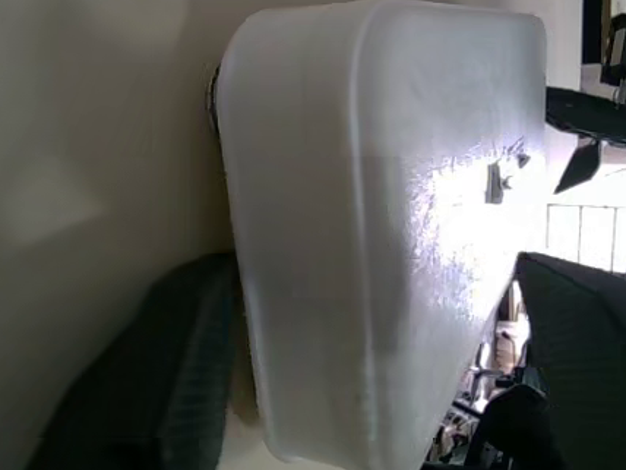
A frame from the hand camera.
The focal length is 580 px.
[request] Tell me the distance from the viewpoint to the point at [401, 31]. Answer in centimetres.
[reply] Estimated at 8.2 centimetres.
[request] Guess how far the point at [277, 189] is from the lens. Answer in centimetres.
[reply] I'd estimate 8.6 centimetres.
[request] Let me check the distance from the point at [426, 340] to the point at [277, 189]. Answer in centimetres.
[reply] Around 3.7 centimetres.
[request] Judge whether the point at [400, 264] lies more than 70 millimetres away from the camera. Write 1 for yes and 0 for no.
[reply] 1
